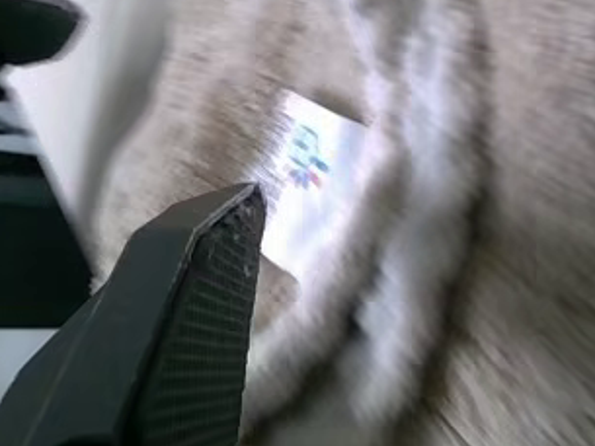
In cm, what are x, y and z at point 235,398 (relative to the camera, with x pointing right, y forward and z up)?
(-0.6, 9.0, -1.9)

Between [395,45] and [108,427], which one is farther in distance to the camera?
[395,45]

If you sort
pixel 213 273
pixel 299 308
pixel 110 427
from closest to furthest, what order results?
pixel 110 427
pixel 213 273
pixel 299 308

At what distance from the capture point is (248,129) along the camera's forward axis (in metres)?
0.153

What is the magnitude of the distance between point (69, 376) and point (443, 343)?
4.6 cm

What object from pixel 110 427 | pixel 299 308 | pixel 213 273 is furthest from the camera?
pixel 299 308

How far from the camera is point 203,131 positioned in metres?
0.163

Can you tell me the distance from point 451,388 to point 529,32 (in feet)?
0.141

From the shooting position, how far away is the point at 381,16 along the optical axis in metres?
0.100

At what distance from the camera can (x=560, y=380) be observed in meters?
0.082

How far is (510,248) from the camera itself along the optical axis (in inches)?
3.43

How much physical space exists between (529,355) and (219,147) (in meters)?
0.090

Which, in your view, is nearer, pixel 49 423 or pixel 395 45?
pixel 49 423

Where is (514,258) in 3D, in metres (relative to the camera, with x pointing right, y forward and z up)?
(0.025, 0.087, -0.004)

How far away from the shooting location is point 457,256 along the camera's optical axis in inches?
3.62

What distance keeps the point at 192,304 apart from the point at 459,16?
0.047 meters

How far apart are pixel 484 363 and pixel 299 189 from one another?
0.190 feet

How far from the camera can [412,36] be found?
0.319ft

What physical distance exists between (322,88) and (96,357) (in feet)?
0.263

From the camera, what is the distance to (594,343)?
0.266ft

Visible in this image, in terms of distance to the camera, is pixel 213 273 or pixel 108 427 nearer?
pixel 108 427

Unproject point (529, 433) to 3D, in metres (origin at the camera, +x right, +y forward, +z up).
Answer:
(0.025, 0.084, -0.023)

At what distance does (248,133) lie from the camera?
0.502ft
